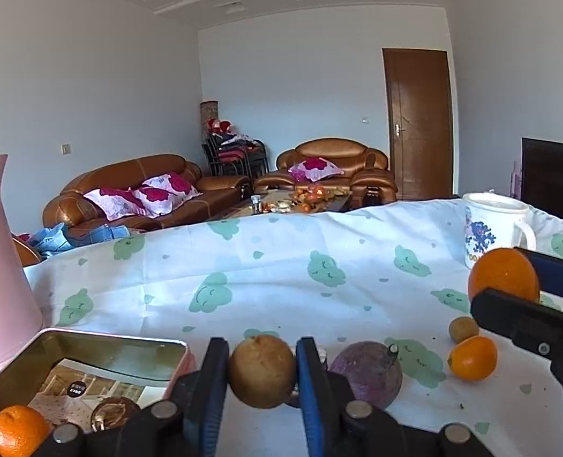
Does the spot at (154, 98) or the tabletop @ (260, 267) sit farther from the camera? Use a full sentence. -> Of the spot at (154, 98) and the tabletop @ (260, 267), the one with the larger depth is the spot at (154, 98).
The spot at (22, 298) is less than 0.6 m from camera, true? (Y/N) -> Y
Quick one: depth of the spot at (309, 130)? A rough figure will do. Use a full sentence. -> In camera coordinates, the spot at (309, 130) has a depth of 4.3 m.
